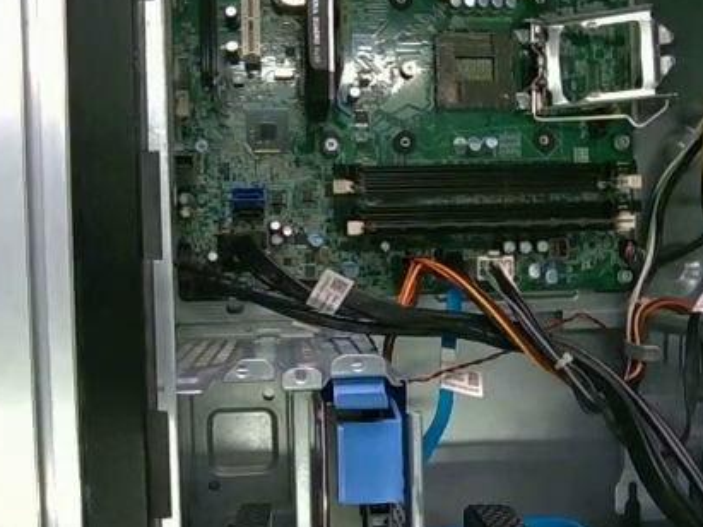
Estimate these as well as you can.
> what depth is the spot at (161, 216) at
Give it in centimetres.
About 20 centimetres from the camera.
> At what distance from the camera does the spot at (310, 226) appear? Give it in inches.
Its depth is about 14 inches.
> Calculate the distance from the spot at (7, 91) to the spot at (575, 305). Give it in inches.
Just about 13 inches.
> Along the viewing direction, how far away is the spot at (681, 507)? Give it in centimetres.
Its depth is about 26 centimetres.
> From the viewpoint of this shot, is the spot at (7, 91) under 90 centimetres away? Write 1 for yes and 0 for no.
1
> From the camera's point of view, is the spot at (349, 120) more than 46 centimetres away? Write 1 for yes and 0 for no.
0
